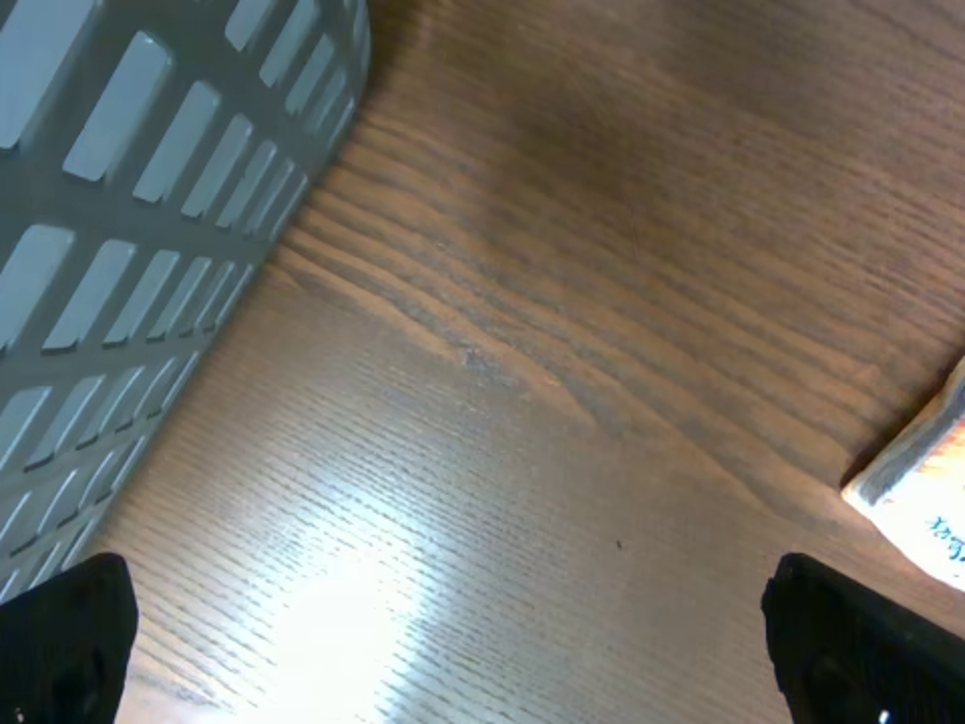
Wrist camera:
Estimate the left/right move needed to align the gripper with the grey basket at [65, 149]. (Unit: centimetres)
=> left by 6.6 cm
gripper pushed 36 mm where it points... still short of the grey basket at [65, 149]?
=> yep
